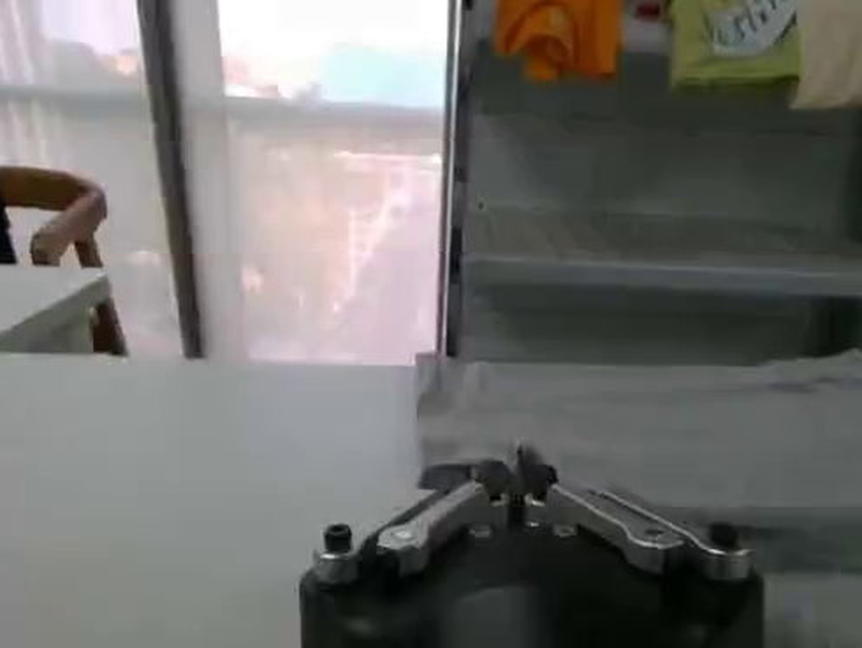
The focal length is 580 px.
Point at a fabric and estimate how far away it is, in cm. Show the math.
Location: (558, 32)
Endpoints: (495, 40), (620, 40)
Apparent span = 620 - 495 = 125 px
Physical span ~ 18.2 cm
Distance = focal length * physical span / apparent span = 580 * 18.2 / 125 = 84.4 cm
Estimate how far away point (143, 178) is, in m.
1.501
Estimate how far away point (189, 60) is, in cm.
139.4
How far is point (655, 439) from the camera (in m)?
0.350
